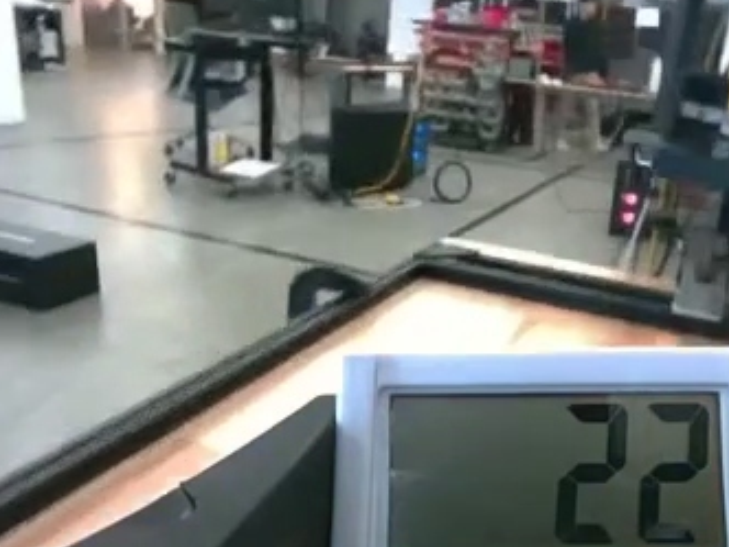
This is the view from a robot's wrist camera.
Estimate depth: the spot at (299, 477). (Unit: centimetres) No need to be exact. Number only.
8
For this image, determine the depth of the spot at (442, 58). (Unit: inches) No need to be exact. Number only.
199
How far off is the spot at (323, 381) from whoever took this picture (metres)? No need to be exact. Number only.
0.57
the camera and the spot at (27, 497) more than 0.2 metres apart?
yes
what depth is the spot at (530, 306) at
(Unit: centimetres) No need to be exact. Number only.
74
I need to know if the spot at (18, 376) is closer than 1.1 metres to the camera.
no
